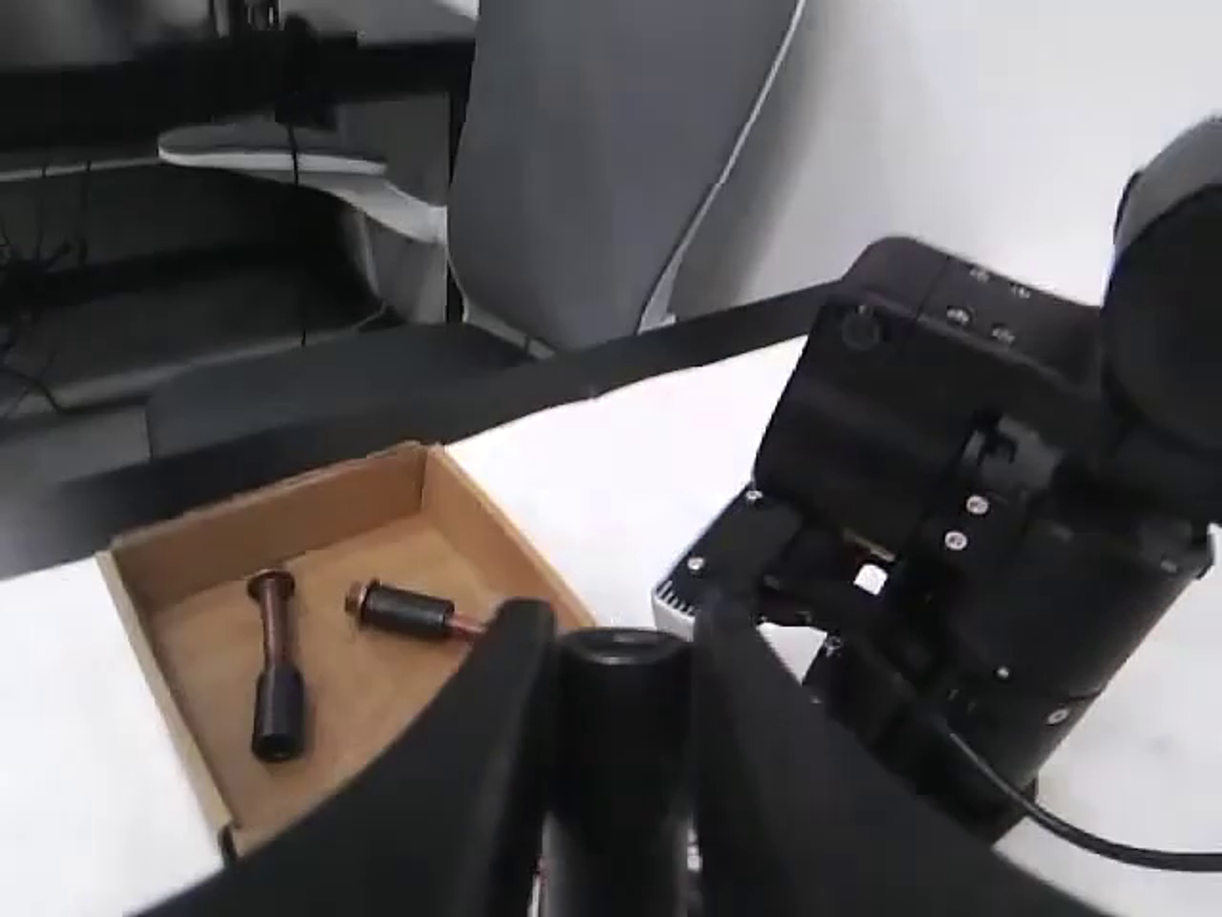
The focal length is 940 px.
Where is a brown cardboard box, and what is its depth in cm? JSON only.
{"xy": [396, 516], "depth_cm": 47.9}
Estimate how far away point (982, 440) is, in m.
0.239
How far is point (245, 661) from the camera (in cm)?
40.1
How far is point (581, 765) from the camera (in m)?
0.108
